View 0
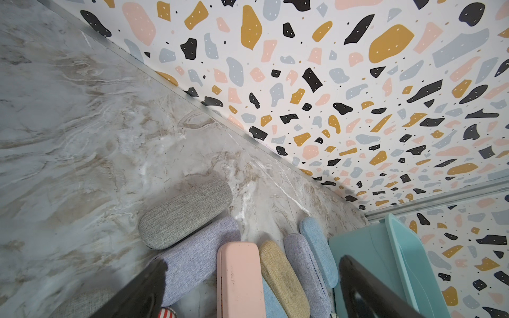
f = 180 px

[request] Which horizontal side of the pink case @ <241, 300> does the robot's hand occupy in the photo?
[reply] right
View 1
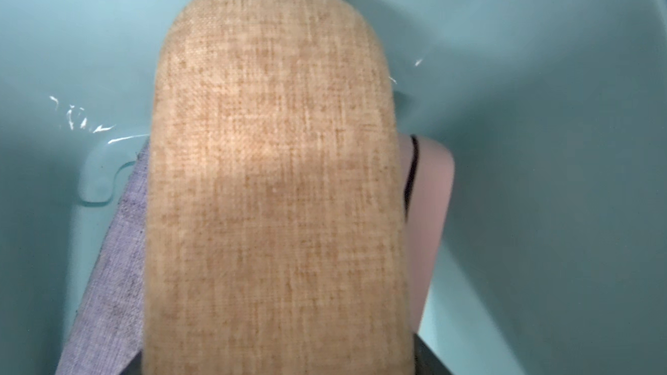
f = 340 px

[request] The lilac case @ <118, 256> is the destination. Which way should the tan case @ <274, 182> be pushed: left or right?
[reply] left
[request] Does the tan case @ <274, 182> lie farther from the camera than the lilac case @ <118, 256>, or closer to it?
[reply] closer
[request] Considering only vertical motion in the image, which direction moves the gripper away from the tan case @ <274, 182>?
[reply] down
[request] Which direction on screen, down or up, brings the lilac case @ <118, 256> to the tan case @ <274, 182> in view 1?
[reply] up
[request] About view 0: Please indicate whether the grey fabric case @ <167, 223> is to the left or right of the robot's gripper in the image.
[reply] left
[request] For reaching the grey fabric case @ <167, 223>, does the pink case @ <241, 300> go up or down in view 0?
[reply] up
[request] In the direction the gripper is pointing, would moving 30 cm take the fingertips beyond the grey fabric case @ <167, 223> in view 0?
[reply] yes
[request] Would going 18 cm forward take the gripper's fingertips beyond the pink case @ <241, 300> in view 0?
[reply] yes
